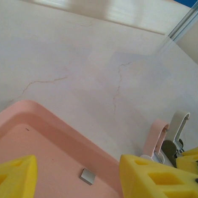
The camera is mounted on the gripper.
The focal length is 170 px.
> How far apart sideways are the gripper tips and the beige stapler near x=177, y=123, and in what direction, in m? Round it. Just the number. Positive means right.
0.16
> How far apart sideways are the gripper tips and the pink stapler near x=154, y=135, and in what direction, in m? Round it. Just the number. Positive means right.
0.11
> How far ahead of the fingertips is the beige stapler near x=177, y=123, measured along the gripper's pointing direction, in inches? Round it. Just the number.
6
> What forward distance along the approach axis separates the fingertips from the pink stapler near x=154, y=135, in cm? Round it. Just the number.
12
